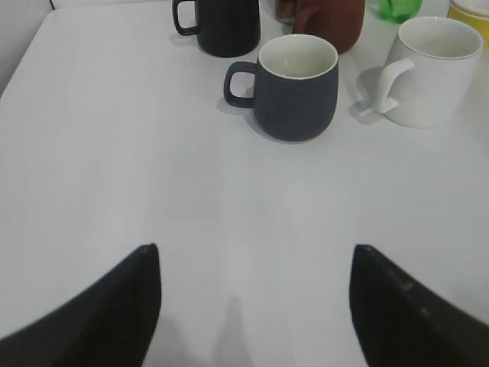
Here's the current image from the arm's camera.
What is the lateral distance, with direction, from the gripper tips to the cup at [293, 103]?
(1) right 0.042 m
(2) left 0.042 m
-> 1
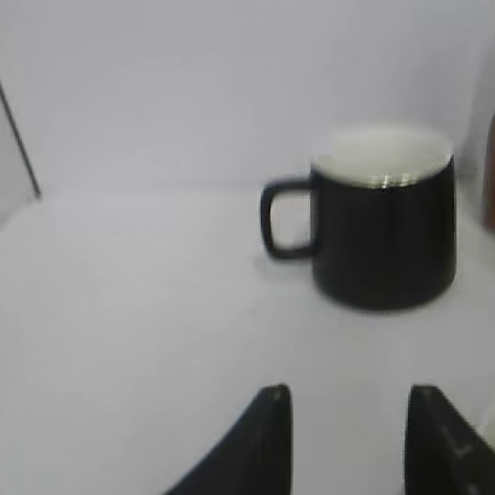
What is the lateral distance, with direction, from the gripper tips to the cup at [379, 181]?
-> Right 0.020 m.
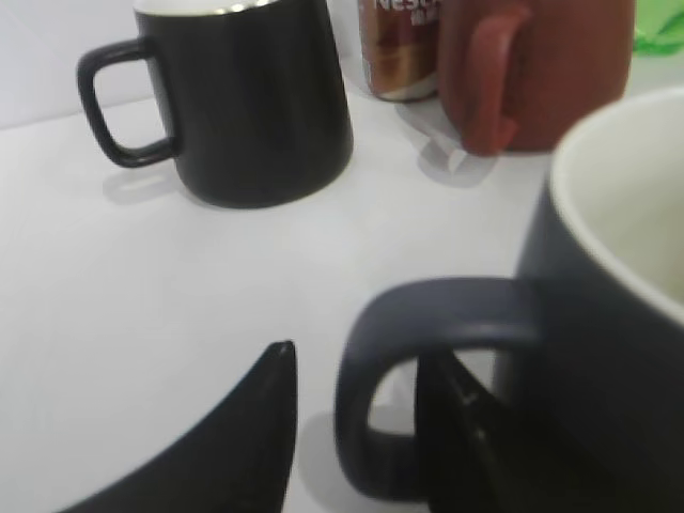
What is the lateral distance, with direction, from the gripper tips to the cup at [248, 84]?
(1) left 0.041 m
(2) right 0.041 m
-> 1
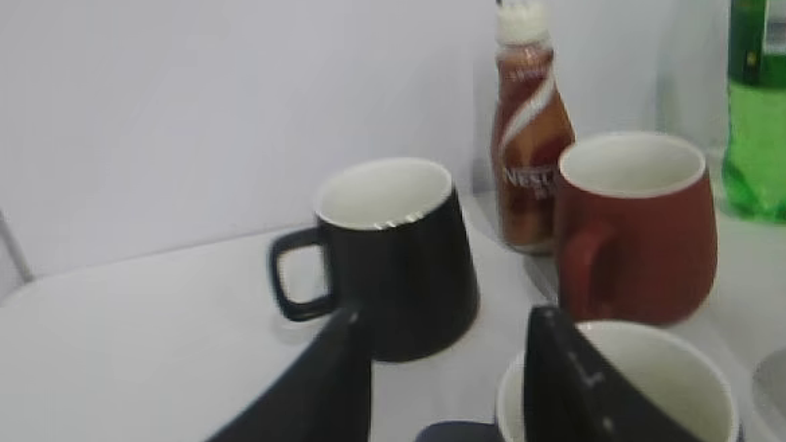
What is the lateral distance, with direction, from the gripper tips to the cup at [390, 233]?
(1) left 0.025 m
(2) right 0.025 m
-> 1
